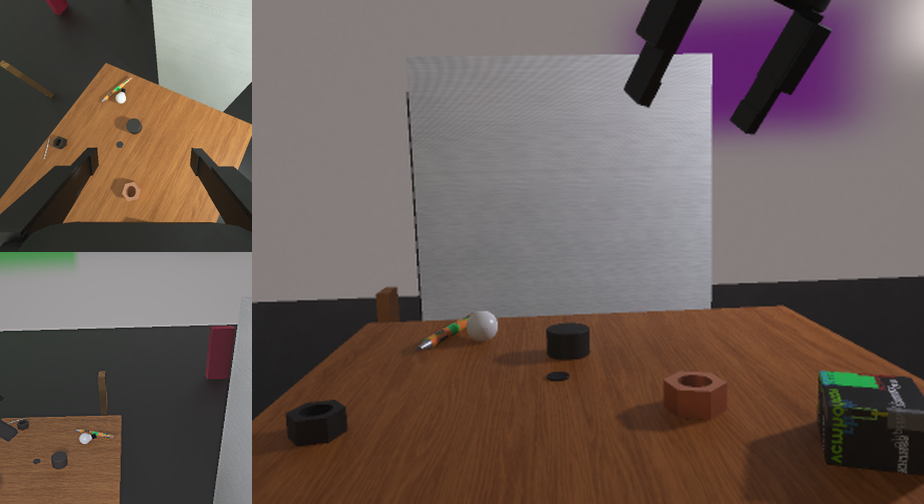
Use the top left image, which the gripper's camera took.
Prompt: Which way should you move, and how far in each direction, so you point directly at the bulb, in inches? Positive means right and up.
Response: [-2.7, 2.1]

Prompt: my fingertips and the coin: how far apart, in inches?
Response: 9.5

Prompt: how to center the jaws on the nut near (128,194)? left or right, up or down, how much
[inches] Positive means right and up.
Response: [-1.6, -6.9]

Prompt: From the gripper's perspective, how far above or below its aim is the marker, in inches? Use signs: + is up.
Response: 2.9

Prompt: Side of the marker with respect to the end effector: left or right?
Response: left

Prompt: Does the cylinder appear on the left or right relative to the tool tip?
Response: left

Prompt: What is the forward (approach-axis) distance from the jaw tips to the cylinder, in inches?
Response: 8.6

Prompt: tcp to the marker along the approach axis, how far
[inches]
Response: 12.3

